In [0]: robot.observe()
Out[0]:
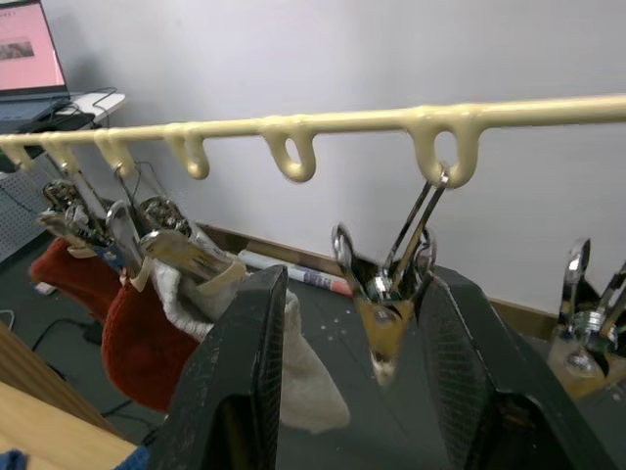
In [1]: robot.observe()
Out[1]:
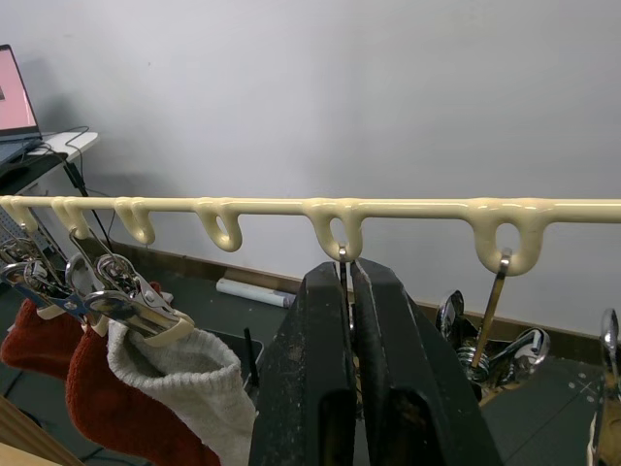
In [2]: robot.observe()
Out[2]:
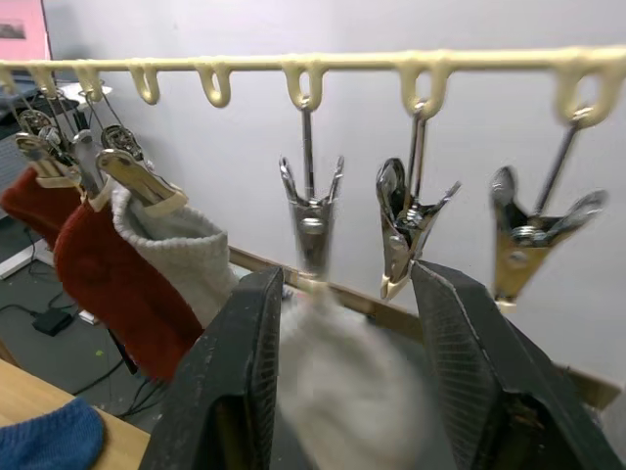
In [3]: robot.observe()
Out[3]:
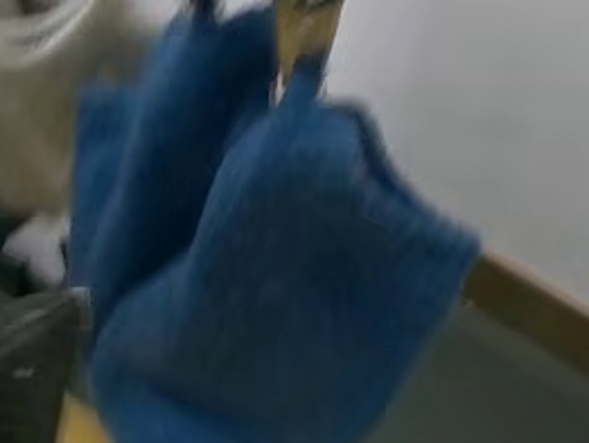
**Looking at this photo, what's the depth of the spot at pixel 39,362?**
8.5 cm

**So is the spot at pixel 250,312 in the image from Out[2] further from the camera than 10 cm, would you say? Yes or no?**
no

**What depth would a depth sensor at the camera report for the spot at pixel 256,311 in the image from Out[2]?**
7.4 cm

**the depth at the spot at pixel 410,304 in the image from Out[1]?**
7.7 cm

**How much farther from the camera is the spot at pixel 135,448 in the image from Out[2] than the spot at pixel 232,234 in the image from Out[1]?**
17.0 cm

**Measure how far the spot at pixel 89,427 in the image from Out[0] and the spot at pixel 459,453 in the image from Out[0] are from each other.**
33.6 cm

